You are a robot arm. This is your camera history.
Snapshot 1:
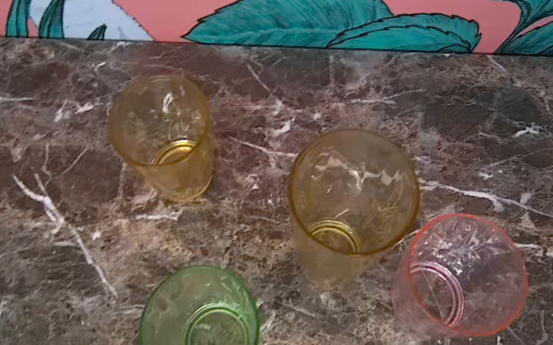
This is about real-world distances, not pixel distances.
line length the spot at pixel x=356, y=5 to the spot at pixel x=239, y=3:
4.9 inches
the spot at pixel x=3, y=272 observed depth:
14.9 inches
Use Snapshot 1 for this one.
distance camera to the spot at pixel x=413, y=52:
19.1 inches
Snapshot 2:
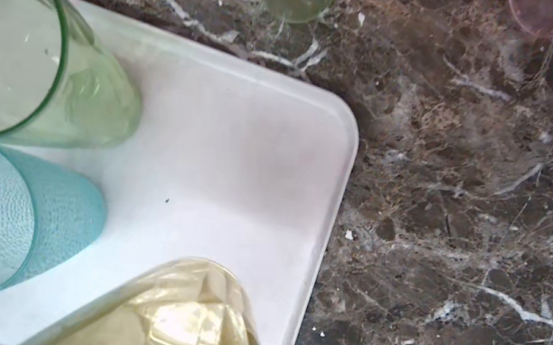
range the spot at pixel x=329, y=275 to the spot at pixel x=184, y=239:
4.7 inches
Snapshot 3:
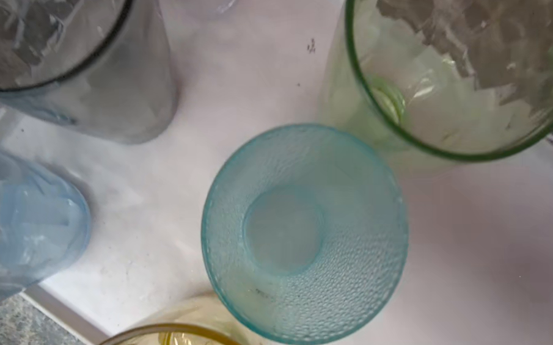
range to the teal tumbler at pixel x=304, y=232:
6.1 inches
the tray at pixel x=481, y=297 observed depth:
10.7 inches
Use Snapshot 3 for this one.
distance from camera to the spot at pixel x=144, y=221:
10.3 inches
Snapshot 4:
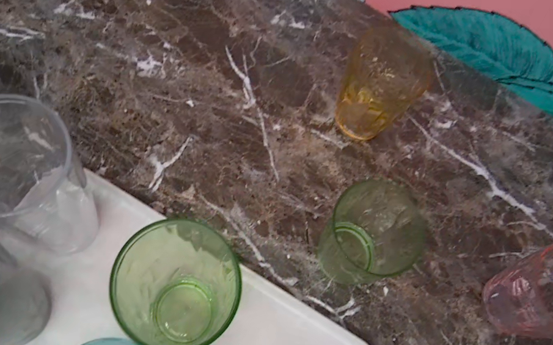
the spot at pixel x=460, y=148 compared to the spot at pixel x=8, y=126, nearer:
the spot at pixel x=8, y=126
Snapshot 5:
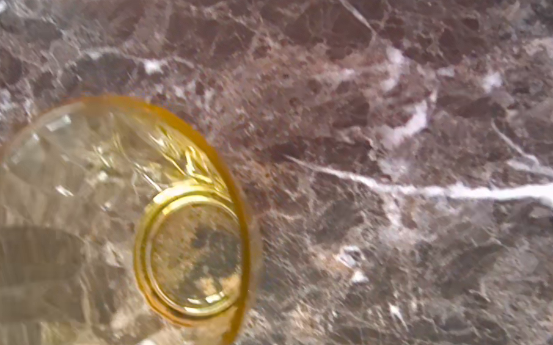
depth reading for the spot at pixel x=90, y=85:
8.4 inches
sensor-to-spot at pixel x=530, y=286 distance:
6.9 inches
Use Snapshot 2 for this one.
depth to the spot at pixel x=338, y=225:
12.9 inches
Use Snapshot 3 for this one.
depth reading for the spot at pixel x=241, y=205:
6.0 inches
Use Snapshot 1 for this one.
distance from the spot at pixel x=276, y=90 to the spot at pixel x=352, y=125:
3.5 inches
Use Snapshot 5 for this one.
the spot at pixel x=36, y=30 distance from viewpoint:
8.7 inches
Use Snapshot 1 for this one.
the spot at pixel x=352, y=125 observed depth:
17.5 inches
